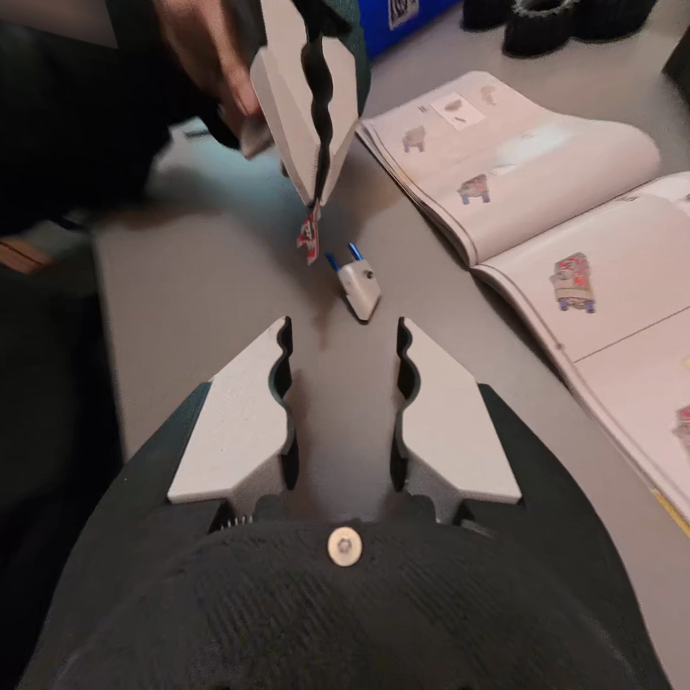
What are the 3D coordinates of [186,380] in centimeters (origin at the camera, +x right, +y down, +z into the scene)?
(-11.0, 2.5, 20.0)

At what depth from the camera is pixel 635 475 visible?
12.7cm

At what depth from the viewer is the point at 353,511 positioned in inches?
5.73

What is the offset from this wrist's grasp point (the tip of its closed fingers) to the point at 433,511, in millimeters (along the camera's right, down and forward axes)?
(18, 48, -95)

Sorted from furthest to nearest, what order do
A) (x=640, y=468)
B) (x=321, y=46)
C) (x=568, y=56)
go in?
(x=568, y=56), (x=321, y=46), (x=640, y=468)

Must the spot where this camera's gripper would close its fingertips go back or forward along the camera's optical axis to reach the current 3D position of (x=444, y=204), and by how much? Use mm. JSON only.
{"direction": "forward", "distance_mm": 47}

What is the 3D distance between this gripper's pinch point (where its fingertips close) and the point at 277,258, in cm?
11.0

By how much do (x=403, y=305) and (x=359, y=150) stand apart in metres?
0.173

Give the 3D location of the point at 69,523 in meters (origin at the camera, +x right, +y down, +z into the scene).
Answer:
(-0.174, 0.112, 0.183)

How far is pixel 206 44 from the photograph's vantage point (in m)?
0.175

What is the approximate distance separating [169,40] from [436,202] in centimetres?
20.9

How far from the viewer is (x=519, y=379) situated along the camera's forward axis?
154mm

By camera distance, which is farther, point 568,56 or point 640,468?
point 568,56

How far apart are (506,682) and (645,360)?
0.169 m

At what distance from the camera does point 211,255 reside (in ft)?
0.821

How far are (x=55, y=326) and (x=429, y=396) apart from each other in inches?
11.91

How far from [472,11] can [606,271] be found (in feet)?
1.096

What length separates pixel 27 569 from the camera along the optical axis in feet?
0.531

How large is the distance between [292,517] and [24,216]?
38.1cm

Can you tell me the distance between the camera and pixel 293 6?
141mm

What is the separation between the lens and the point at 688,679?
0.333 feet

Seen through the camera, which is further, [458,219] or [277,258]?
[277,258]

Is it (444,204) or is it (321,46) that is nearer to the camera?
(321,46)

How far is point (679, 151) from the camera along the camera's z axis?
0.189 metres

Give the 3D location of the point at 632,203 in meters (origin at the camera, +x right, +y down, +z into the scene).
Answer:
(0.164, -0.081, 0.165)

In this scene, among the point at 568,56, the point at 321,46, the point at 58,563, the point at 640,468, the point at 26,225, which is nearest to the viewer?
the point at 640,468

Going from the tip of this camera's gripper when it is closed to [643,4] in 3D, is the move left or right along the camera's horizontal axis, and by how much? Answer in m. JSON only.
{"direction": "right", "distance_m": 0.237}
